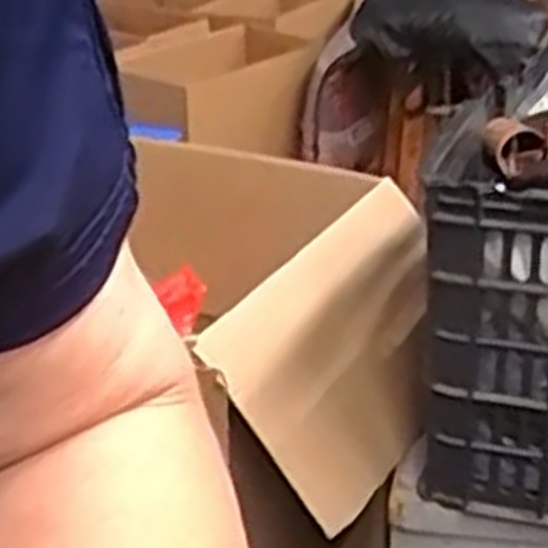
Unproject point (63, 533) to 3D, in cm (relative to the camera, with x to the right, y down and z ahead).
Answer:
(-5.1, 6.2, 26.8)

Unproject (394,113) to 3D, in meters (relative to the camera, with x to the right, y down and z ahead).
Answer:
(0.186, -0.245, 1.734)

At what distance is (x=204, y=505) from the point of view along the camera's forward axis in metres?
0.291

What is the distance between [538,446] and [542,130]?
24.1cm

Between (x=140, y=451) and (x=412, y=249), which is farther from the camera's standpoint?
(x=412, y=249)

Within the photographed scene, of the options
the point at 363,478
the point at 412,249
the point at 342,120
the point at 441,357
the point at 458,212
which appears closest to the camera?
the point at 458,212

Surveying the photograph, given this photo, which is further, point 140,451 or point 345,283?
point 345,283

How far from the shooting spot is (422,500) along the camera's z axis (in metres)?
0.884

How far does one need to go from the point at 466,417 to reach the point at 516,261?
13.4cm

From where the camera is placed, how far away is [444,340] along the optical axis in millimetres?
827

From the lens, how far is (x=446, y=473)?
0.862 metres

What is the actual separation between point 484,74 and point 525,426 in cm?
90.3

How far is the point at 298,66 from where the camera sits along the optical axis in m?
1.832

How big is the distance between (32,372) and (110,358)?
0.026m

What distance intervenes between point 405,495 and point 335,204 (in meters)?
0.349

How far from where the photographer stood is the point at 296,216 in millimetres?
1155

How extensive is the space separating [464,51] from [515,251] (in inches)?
35.92

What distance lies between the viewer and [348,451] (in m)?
0.968

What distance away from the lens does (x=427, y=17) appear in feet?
5.191

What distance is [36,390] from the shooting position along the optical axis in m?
0.269

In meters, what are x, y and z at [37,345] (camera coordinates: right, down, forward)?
(-0.055, 0.017, 0.266)

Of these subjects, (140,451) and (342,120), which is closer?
(140,451)

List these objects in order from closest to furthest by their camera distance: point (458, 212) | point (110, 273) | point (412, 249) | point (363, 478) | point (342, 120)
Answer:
point (110, 273) < point (458, 212) < point (363, 478) < point (412, 249) < point (342, 120)
